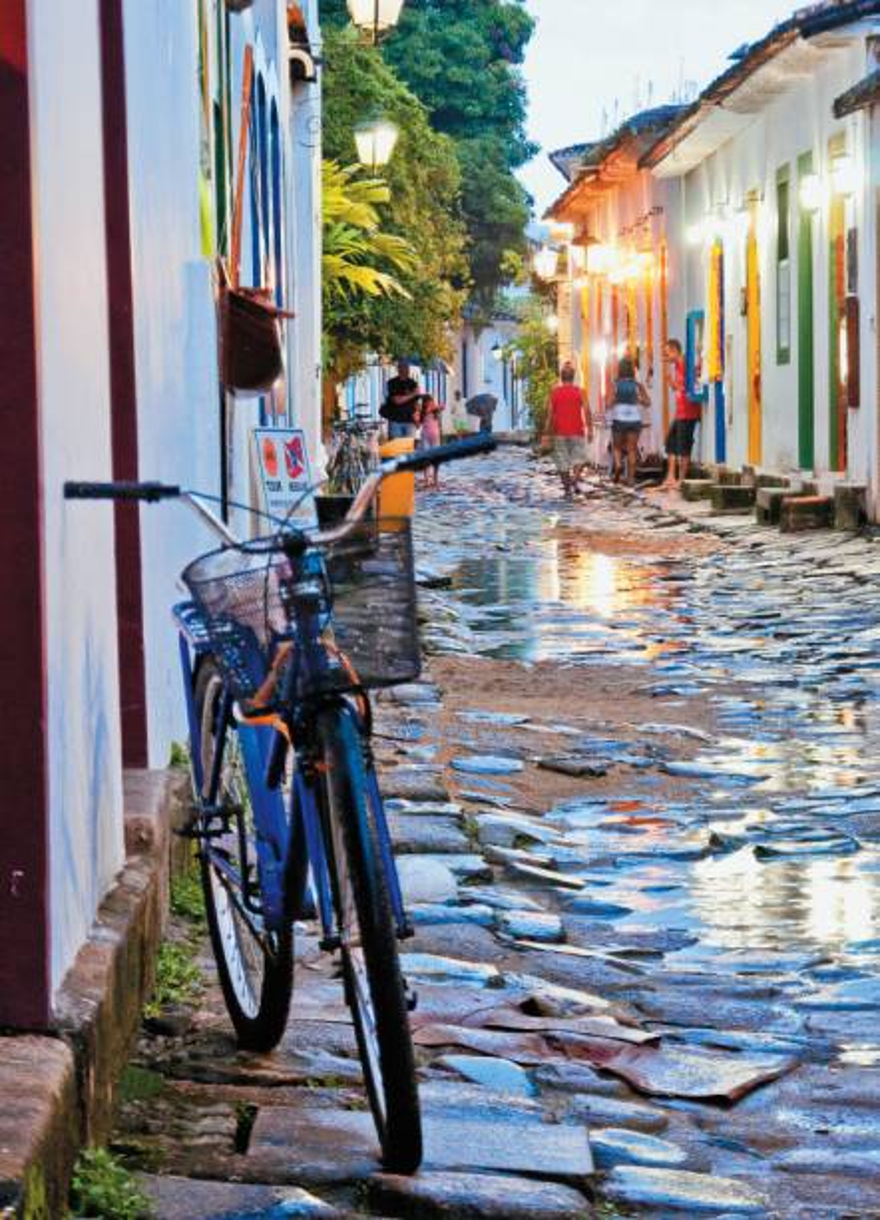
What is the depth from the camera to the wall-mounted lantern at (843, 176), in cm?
2157.8
